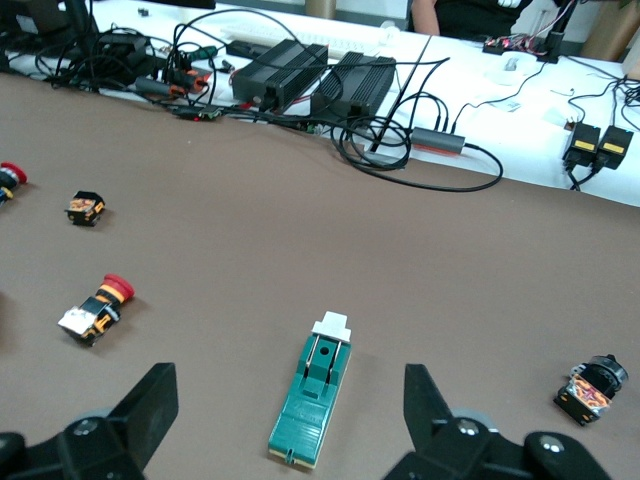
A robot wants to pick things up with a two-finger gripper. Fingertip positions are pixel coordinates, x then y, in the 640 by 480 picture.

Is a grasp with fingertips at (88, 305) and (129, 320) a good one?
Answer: Yes

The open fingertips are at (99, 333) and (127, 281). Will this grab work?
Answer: No

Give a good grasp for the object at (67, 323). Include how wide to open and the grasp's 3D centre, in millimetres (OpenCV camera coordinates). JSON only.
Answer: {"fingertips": [[64, 341], [138, 290]], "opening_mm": 90, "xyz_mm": [-250, 80, 439]}

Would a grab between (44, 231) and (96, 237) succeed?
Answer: No

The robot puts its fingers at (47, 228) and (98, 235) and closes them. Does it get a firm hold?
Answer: No

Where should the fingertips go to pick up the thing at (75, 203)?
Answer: [[74, 231], [105, 197]]

